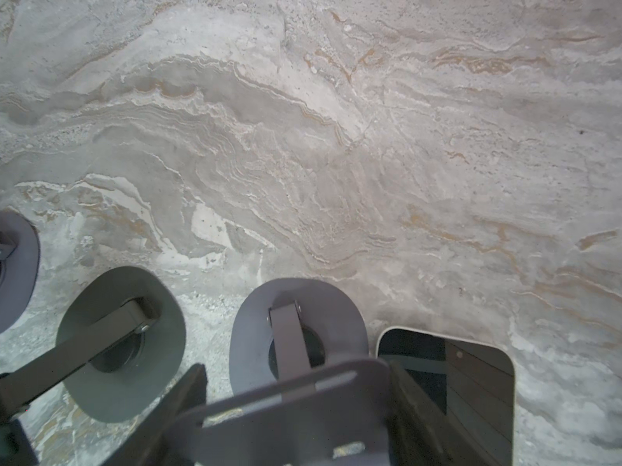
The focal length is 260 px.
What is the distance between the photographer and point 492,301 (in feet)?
0.53

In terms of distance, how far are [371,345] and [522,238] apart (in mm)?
110

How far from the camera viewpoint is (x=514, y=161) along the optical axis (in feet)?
0.58

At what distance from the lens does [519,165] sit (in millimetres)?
176

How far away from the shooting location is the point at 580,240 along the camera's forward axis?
167 millimetres

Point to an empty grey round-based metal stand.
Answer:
[293, 407]

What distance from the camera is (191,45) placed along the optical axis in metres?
0.20

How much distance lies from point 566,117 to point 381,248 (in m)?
0.15

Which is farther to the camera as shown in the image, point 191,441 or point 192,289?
point 192,289

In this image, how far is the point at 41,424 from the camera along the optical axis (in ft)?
0.50

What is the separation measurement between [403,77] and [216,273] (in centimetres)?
18.2

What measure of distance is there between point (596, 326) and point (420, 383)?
0.342 feet

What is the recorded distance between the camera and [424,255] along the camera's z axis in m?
0.17

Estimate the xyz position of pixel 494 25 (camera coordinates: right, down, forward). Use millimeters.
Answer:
(131, -140, 195)

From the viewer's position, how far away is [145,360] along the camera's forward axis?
0.16 meters

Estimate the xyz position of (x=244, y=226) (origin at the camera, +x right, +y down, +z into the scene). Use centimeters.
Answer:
(-4.5, -0.4, 17.2)

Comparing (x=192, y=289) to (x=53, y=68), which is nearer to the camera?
(x=192, y=289)
